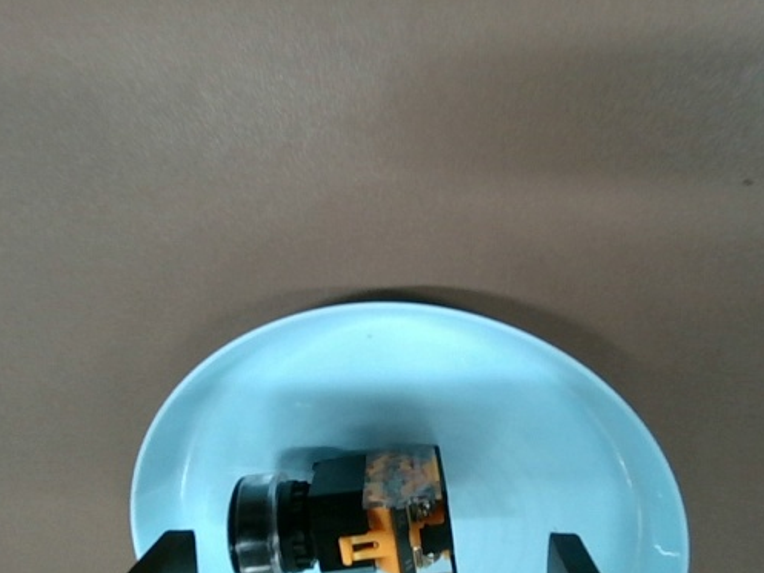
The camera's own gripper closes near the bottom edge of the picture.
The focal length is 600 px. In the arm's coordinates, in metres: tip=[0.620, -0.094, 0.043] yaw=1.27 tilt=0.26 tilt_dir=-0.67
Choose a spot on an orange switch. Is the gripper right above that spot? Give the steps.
Orange switch: pixel (358, 523)
Spot straight below the gripper: (375, 547)
Offset right in the picture ≈ -0.004 m
Offset up in the picture ≈ 0.006 m
Picture right, in the arm's axes = (cos(yaw), sin(yaw)) = (cos(1.27), sin(1.27)) = (0.296, 0.955)
Picture up, in the arm's axes = (-sin(yaw), cos(yaw)) = (-0.955, 0.296)
Move = offset right * picture right + offset up * picture up = -0.004 * (0.296, 0.955) + 0.006 * (-0.955, 0.296) = (-0.007, -0.002) m
Target = tip + move = (0.620, -0.094) + (-0.007, -0.002) = (0.613, -0.096) m
Distance to move = sqrt((-0.007)^2 + (-0.002)^2) = 0.007 m
Lined up (within 0.02 m)? 0.007 < 0.02, so yes
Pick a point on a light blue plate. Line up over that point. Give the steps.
Light blue plate: pixel (528, 410)
Spot straight below the gripper: (375, 547)
Offset right in the picture ≈ 0.045 m
Offset up in the picture ≈ 0.030 m
Picture right, in the arm's axes = (cos(yaw), sin(yaw)) = (cos(1.27), sin(1.27)) = (0.296, 0.955)
Picture up, in the arm's axes = (-sin(yaw), cos(yaw)) = (-0.955, 0.296)
Move = offset right * picture right + offset up * picture up = 0.045 * (0.296, 0.955) + 0.030 * (-0.955, 0.296) = (-0.015, 0.052) m
Target = tip + move = (0.620, -0.094) + (-0.015, 0.052) = (0.605, -0.042) m
Distance to move = sqrt((-0.015)^2 + 0.052^2) = 0.054 m
Lined up before moving (within 0.02 m)? 0.054 >= 0.02, so no
